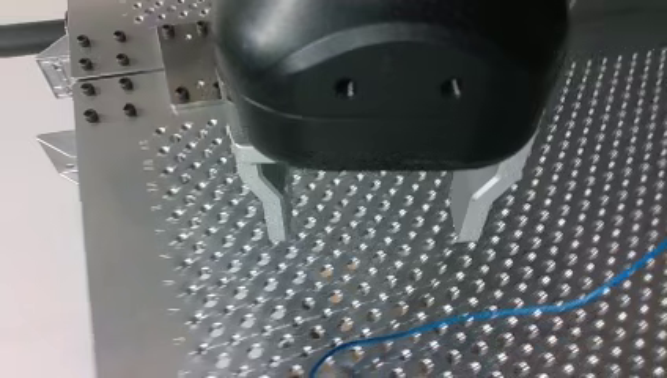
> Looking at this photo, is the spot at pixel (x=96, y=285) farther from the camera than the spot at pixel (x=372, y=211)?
no
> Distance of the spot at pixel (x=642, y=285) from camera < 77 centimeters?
yes
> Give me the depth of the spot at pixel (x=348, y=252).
It's roughly 34.2 centimeters from the lens.
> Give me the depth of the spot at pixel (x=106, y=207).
34.0 centimeters from the camera.
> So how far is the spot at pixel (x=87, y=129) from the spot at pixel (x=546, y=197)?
approx 36.8 centimeters
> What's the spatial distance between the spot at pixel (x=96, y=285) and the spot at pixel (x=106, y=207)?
Roughly 6.0 centimeters.
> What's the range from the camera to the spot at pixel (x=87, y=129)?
Estimated at 37.3 centimeters.
